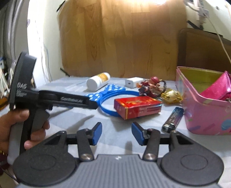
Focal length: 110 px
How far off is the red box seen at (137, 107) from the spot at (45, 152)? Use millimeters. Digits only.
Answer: 144
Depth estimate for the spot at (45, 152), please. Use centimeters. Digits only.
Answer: 5.0
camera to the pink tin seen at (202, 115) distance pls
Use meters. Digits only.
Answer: 0.127
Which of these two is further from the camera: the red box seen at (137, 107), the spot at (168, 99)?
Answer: spot at (168, 99)
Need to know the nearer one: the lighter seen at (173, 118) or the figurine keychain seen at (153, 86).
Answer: lighter
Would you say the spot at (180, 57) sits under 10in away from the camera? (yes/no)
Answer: no
